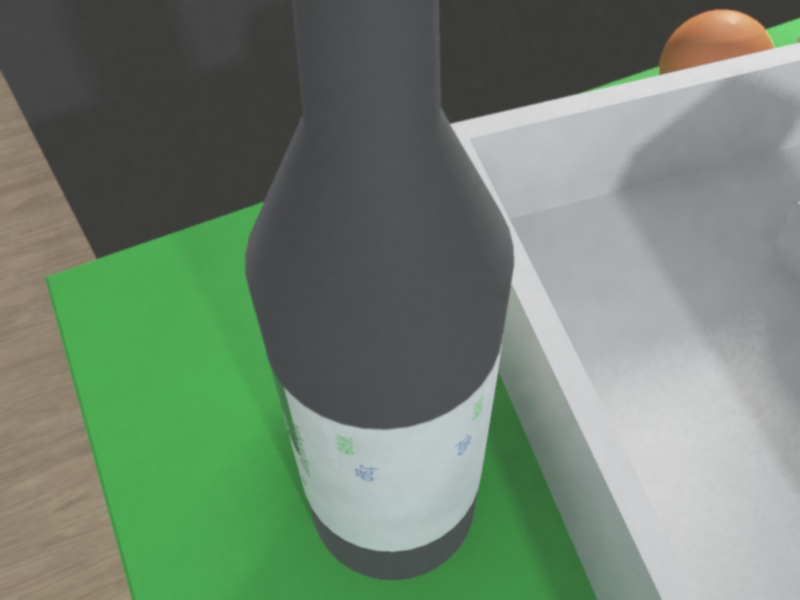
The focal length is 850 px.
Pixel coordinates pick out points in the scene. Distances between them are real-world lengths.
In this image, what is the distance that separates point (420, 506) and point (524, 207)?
224 mm

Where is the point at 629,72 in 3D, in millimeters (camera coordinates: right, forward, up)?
(296, 1097, 293)

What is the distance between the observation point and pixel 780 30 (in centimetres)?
57.7

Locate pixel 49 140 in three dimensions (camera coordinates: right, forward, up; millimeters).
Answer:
(-330, 802, 150)

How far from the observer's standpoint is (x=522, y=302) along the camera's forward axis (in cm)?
36.3

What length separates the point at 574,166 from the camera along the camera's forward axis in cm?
46.2

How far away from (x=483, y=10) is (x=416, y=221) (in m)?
0.772

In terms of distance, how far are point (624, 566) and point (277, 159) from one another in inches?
28.04

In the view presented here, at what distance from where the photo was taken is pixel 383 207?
194 millimetres

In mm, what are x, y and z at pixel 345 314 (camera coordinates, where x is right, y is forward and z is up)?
(-14, 211, -4)

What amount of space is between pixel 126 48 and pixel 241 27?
0.107m

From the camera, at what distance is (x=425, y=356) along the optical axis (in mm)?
219

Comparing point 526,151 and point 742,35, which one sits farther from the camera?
point 742,35

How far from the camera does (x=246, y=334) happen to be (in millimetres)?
445

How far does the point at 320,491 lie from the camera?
31.2 cm

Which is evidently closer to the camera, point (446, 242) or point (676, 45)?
point (446, 242)

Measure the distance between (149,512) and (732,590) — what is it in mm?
260

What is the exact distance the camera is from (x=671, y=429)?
0.408 meters

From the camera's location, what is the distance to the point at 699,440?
40.4cm

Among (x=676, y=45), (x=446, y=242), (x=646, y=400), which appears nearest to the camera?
(x=446, y=242)

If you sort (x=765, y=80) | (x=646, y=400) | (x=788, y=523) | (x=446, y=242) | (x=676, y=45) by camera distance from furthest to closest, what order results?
(x=676, y=45) → (x=765, y=80) → (x=646, y=400) → (x=788, y=523) → (x=446, y=242)

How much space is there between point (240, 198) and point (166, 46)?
0.227m
